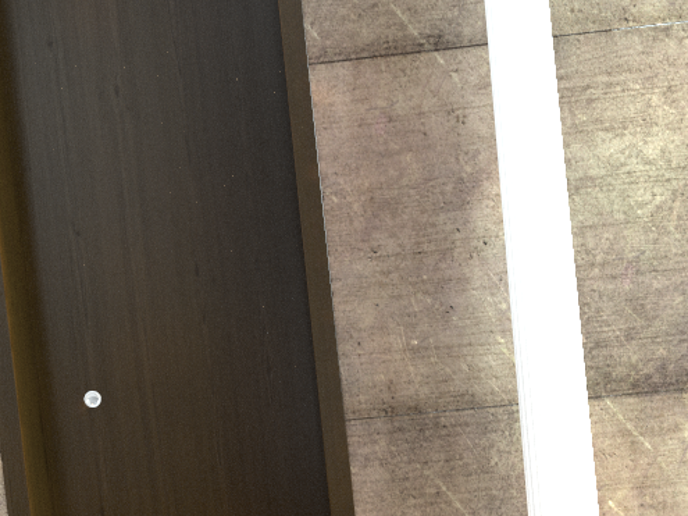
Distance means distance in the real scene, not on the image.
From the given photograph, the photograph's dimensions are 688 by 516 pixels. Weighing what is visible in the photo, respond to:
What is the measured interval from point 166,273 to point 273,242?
0.34m

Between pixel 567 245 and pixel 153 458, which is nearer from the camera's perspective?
pixel 567 245

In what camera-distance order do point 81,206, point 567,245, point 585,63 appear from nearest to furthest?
point 567,245, point 585,63, point 81,206

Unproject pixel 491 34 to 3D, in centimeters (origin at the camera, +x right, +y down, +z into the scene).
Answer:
(37, -57, 320)

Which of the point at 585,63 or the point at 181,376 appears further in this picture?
the point at 181,376

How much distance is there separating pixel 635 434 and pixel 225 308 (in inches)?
48.5

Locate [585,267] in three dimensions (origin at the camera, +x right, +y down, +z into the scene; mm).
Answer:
(666, 28, 3486)

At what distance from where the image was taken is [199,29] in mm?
3663

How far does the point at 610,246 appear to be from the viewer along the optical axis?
3.48 meters

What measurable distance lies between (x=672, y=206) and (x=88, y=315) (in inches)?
67.6

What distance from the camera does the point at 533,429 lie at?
323cm

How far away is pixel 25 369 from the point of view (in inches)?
141

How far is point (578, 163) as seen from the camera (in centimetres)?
347

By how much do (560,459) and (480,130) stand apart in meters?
0.92

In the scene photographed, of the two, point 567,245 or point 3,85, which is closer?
point 567,245

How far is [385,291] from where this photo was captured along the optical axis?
3477 mm

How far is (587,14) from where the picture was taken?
345 cm

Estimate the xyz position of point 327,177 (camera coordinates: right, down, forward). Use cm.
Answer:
(-5, -23, 346)

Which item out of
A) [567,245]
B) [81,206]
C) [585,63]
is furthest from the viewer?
[81,206]

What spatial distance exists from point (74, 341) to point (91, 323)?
0.25 ft

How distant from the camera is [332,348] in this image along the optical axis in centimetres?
348

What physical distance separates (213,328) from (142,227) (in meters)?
0.37

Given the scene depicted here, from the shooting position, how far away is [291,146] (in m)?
3.69
